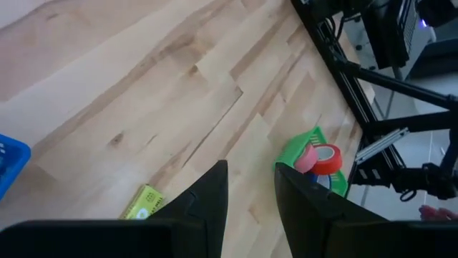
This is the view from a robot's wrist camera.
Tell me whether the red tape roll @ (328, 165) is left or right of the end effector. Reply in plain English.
To grasp the red tape roll @ (328, 165), the jaws have to slide right.
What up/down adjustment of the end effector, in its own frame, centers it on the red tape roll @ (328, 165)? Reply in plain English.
The TCP, moving up or down in gripper coordinates to center on the red tape roll @ (328, 165), needs to go 13.6 centimeters down.
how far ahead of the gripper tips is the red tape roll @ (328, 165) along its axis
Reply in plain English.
Moving straight along its axis, the tool tip reaches the level of the red tape roll @ (328, 165) after 26.3 centimeters.
